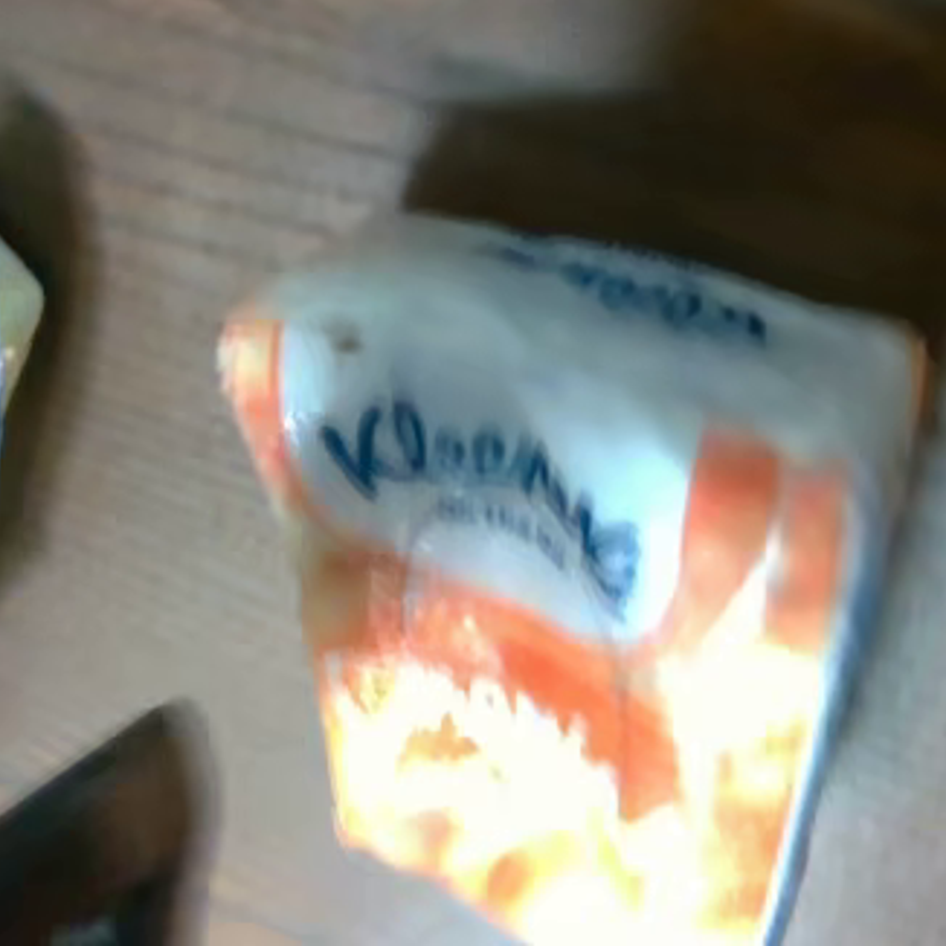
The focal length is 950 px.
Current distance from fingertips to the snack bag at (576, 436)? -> 4.2 cm
